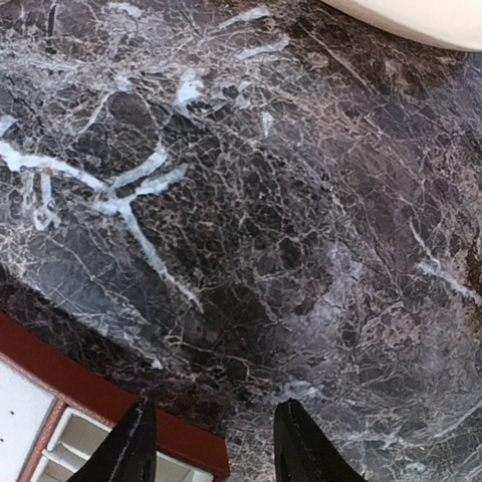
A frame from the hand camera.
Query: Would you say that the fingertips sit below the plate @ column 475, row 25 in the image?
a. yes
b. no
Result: a
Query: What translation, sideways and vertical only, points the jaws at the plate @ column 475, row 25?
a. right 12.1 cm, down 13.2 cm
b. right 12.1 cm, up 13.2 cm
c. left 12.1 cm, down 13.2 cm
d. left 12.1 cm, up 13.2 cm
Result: b
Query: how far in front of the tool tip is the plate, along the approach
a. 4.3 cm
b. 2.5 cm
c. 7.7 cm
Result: c
